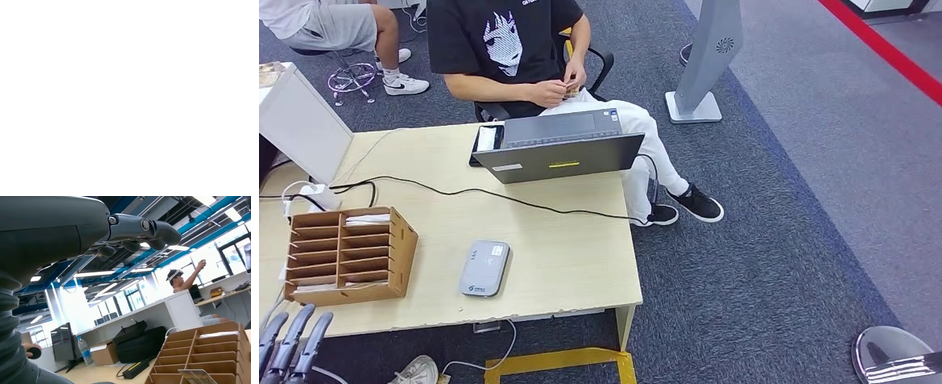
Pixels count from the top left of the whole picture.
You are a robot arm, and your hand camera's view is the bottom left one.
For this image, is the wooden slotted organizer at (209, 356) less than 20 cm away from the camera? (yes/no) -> No.
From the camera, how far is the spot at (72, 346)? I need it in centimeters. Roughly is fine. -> 137 cm.
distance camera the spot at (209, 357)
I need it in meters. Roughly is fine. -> 0.34 m.
